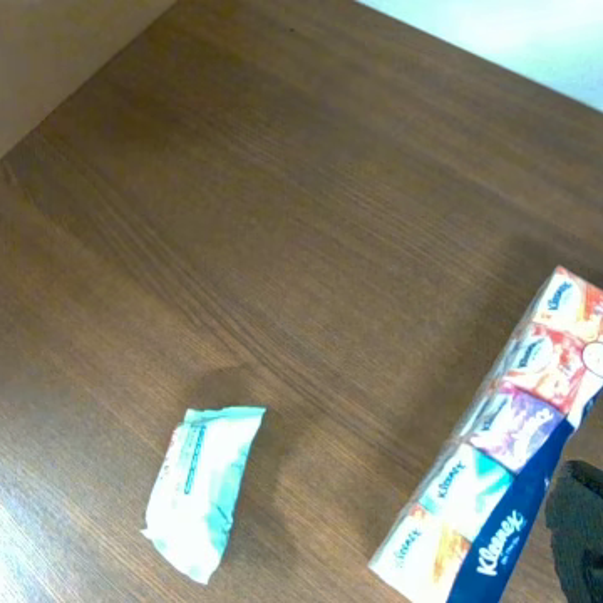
Prompt: Along the tool's pointing axis, how far past the tip is the long Kleenex tissue pack at [446, 558]?
Response: approximately 16.9 centimetres

Prompt: In order to align with the long Kleenex tissue pack at [446, 558], should the arm translate left or right?
Response: right

